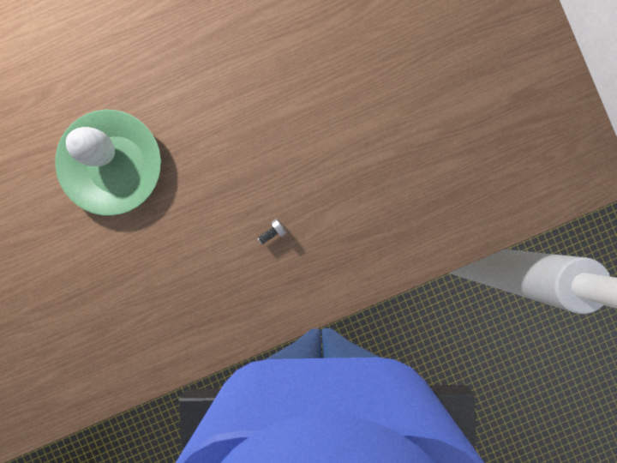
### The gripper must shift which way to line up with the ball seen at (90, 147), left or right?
Left.

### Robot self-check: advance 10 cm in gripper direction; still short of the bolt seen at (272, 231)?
Yes.

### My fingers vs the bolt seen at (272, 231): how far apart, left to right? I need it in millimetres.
73 mm to the left.

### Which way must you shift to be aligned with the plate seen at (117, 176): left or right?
Left.

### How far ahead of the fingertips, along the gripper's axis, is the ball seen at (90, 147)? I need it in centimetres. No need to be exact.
20 cm.

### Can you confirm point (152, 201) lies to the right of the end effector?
No.

